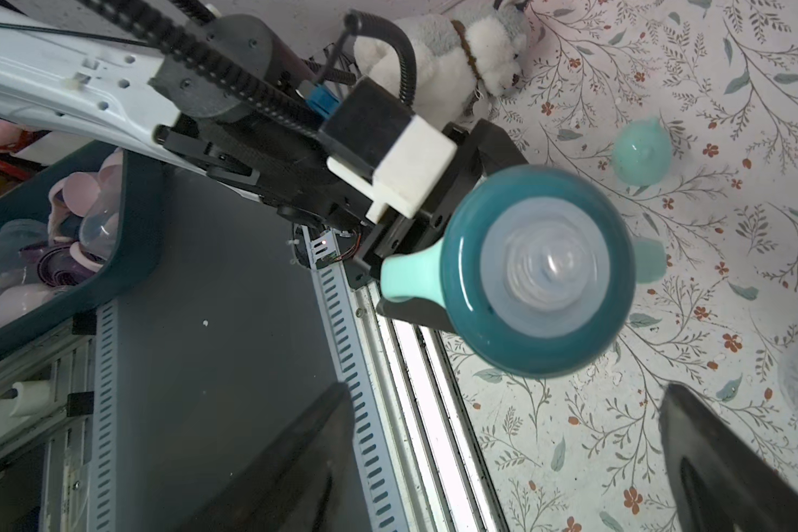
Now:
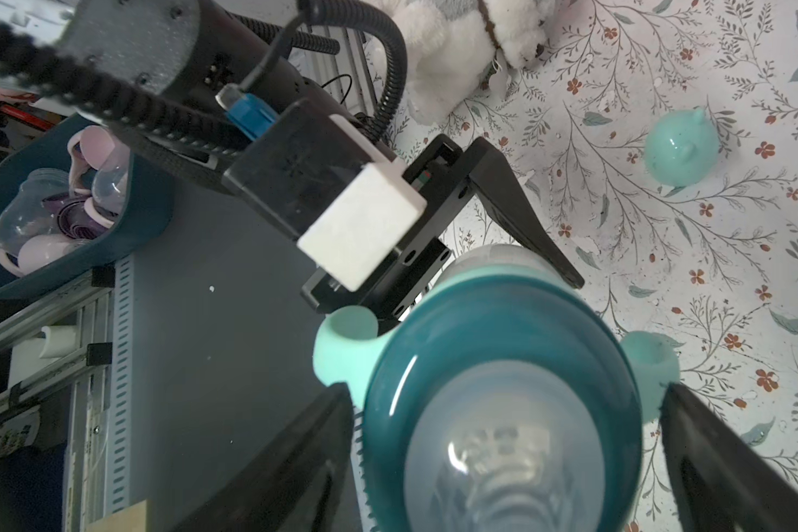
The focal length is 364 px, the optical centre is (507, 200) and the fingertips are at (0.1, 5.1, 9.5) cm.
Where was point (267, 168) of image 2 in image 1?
[348, 124]
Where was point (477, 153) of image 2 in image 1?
[482, 131]
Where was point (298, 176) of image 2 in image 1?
[370, 127]
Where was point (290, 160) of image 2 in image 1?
[362, 117]
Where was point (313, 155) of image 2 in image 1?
[377, 113]
